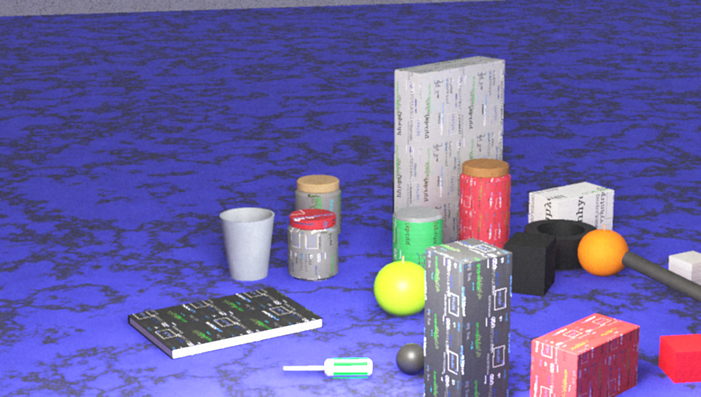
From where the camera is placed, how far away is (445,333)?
146.4 centimetres

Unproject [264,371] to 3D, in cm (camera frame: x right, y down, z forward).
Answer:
(-10.7, 21.5, 160.5)

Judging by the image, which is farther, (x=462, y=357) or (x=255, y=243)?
(x=255, y=243)

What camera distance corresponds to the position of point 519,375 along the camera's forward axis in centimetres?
158.9

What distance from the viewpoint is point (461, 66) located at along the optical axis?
206.8 centimetres

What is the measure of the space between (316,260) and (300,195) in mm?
228

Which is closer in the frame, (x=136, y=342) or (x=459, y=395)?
(x=459, y=395)

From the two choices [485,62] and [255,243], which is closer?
[255,243]

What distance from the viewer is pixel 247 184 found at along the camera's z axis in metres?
2.494

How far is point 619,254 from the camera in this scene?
6.301ft

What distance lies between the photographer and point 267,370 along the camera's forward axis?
5.274ft

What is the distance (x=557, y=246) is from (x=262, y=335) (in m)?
0.521

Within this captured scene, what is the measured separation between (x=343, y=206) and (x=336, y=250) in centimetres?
40.5

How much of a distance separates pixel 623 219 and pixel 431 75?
1.569ft

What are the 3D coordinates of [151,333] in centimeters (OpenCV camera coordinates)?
(-26.0, 17.7, 169.6)

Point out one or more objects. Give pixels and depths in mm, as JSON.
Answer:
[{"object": "screwdriver", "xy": [340, 368], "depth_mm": 1573}, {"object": "cup", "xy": [247, 241], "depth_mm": 1916}]

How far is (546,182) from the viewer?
8.212ft

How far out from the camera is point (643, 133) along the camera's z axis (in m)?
2.924
